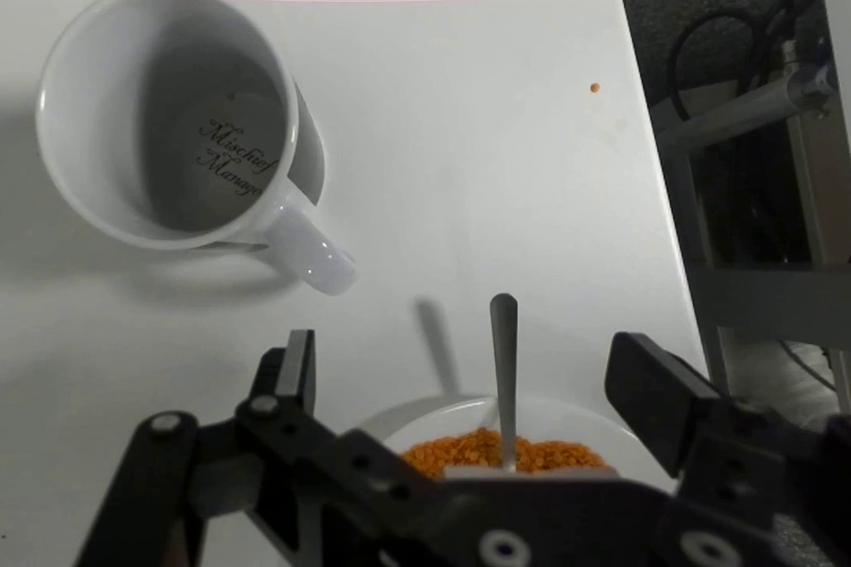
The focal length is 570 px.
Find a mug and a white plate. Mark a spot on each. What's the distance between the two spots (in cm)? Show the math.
Mug: pixel (180, 144), depth: about 27.7 cm
White plate: pixel (551, 420), depth: about 28.3 cm
Gap in the image plane: about 22.8 cm
Depth gap = 28.3 - 27.7 = 0.6 cm
Total distance = sqrt(gap in the image plane^2 + depth gap^2) = sqrt(22.8^2 + 0.6^2) = 22.8 cm
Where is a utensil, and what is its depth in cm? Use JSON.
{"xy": [503, 304], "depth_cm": 28.0}
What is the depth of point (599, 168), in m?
0.28
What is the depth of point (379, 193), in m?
0.29
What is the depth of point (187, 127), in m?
0.28
